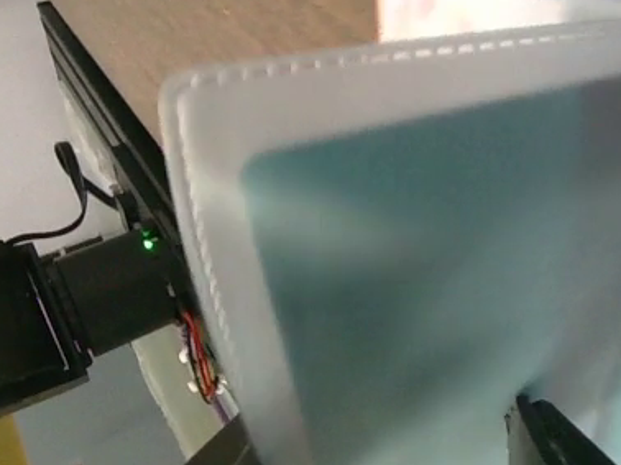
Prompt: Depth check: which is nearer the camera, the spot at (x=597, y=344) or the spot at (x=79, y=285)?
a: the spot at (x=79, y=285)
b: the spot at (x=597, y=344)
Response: b: the spot at (x=597, y=344)

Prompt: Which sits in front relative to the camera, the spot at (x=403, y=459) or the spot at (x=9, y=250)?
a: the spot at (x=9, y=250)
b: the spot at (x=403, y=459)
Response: b: the spot at (x=403, y=459)

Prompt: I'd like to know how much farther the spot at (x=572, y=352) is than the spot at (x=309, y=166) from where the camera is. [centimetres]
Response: 2.7 centimeters

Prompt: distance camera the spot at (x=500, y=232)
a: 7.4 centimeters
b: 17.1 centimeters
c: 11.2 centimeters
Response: a: 7.4 centimeters

